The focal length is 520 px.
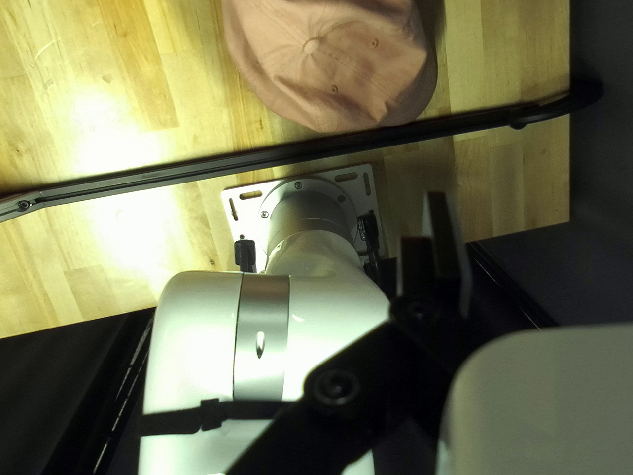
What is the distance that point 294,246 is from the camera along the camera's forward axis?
0.459m

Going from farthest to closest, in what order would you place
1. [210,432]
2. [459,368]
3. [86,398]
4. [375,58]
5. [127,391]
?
[127,391] > [86,398] > [375,58] > [210,432] > [459,368]

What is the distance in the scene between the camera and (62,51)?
0.594 metres

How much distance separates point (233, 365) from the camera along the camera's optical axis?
0.379 m

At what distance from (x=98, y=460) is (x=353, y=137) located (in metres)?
0.829

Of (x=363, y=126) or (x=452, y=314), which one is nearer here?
(x=452, y=314)

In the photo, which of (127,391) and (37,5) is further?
(127,391)

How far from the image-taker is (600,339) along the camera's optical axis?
0.233 feet

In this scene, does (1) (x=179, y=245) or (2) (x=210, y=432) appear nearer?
(2) (x=210, y=432)

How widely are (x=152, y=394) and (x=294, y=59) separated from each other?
29.6 centimetres

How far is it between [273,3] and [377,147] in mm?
247

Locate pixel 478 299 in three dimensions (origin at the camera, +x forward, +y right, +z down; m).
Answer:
(1.045, 0.335, 0.128)

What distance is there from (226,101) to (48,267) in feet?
0.999

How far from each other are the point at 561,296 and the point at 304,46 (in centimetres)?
60.5

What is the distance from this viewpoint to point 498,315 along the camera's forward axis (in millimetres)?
976

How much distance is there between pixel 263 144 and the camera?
64.1 cm

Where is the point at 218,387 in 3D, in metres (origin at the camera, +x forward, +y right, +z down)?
(0.381, -0.069, 0.107)

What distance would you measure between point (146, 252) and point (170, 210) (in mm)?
65

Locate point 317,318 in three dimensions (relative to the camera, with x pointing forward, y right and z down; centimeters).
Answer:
(37.5, 0.2, 5.8)

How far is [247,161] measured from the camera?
0.632m

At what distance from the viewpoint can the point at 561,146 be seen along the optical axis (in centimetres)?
65.9

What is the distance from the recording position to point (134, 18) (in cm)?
58.5

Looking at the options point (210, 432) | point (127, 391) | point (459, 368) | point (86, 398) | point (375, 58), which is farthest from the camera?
point (127, 391)
